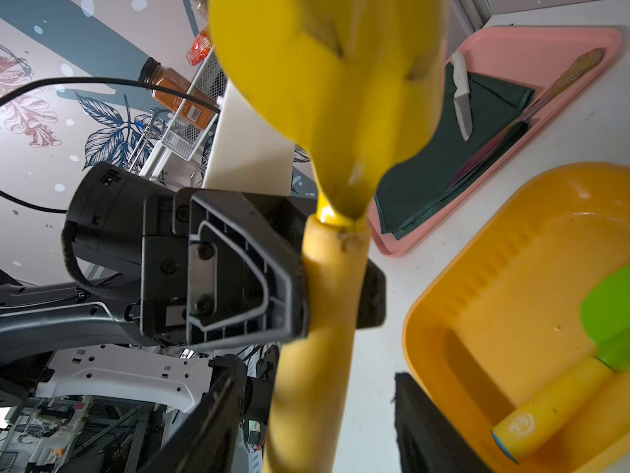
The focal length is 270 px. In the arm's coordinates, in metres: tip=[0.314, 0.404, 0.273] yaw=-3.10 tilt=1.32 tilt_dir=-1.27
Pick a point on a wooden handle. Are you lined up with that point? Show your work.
Wooden handle: at (541, 416)
Spot straight below the gripper: (508, 450)
Gap right in the image ≈ 0.030 m
Gap up in the image ≈ 0.018 m
Image right, in the arm's axes = (cos(yaw), sin(yaw)) = (cos(-3.10), sin(-3.10)) = (-0.999, -0.042)
Image up, in the arm's axes = (-sin(yaw), cos(yaw)) = (0.042, -0.999)
Move = gap right × image right + gap up × image up = 0.030 × (-0.999, -0.042) + 0.018 × (0.042, -0.999) = (-0.029, -0.019) m
New position = tip + move = (0.314, 0.404) + (-0.029, -0.019) = (0.285, 0.385) m
Distance to move = √((-0.029)² + (-0.019)²) = 0.035 m
Lined up (within 0.02 m)? 0.035 ≥ 0.02, so no
